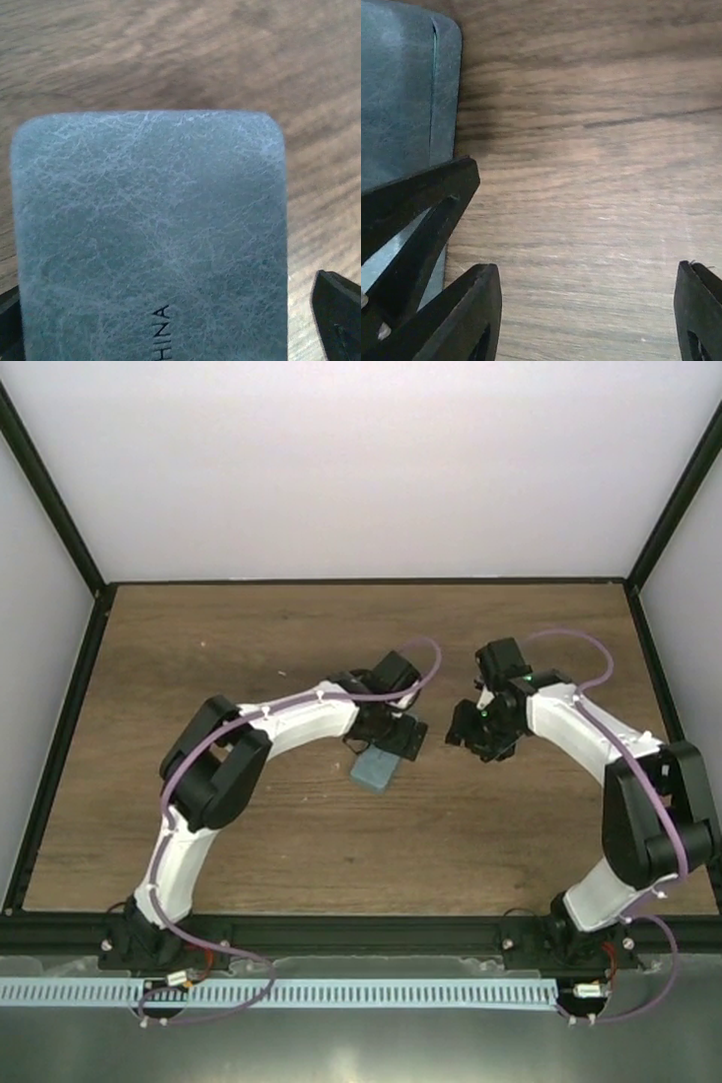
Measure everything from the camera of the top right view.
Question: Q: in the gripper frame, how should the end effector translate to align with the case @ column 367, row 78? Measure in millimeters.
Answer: Left: 84 mm; up: 33 mm

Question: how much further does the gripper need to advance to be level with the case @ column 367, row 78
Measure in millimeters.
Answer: 70 mm

